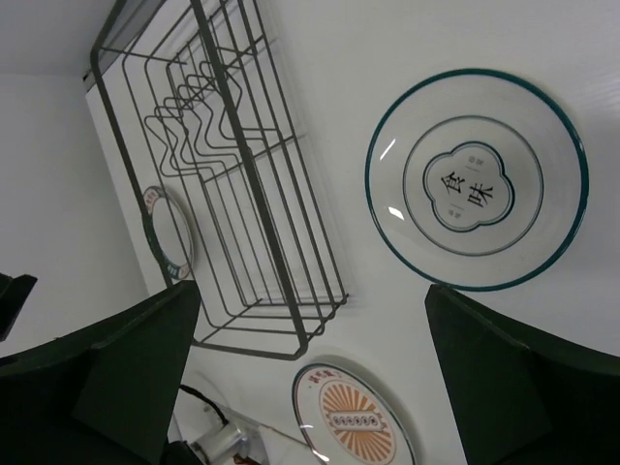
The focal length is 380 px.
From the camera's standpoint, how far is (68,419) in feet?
0.24

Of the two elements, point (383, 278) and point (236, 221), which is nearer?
point (383, 278)

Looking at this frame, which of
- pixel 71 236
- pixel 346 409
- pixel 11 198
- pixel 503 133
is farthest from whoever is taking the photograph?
pixel 71 236

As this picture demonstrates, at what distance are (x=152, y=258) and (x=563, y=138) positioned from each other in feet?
2.49

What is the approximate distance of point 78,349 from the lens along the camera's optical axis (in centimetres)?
8.2

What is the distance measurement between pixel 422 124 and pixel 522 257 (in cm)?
13.6

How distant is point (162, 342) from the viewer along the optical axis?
114 millimetres

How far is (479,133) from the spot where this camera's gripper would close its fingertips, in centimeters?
22.2

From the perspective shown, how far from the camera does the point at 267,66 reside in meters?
0.43

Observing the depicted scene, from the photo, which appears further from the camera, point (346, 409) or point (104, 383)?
point (346, 409)

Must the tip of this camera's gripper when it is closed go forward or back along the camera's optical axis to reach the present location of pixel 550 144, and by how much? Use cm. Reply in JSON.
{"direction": "forward", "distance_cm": 11.8}

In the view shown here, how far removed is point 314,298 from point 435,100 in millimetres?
271

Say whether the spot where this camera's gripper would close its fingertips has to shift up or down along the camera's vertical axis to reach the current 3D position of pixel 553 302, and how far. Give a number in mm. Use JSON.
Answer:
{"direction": "down", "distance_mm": 30}

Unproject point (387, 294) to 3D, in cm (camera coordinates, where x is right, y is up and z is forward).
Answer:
(7.4, -6.0, 40.5)

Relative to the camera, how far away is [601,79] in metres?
0.24

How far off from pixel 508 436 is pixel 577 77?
0.833ft

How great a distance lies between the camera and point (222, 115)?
0.50 metres

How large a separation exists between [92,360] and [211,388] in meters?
0.78

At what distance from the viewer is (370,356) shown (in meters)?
0.45

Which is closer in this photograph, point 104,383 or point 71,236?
point 104,383

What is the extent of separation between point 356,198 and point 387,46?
144 millimetres

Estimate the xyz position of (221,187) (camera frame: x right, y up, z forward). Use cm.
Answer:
(-14.0, 7.2, 55.6)

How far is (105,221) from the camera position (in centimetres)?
93.4

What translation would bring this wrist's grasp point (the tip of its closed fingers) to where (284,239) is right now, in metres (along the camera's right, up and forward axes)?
(-0.039, 0.018, 0.343)

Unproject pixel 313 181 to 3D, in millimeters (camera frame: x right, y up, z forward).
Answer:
(-4, 63, 430)

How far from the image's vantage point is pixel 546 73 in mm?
257

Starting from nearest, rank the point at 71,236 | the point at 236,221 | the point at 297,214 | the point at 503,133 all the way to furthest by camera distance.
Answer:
the point at 503,133 < the point at 297,214 < the point at 236,221 < the point at 71,236
